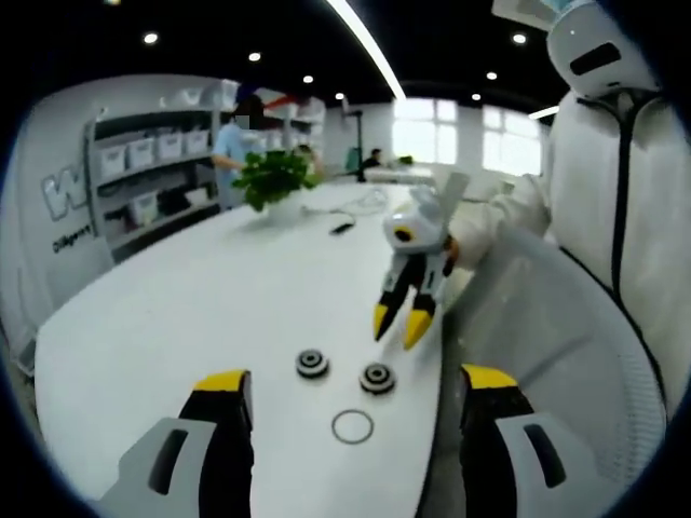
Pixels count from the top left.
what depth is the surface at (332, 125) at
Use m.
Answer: About 4.61m
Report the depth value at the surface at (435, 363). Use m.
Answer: About 0.28m
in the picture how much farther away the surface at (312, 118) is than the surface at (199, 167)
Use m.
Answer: About 1.50m
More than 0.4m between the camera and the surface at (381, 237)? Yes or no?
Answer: Yes
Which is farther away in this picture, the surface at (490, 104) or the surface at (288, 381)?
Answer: The surface at (490, 104)
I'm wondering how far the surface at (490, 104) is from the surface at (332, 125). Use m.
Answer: About 3.74m
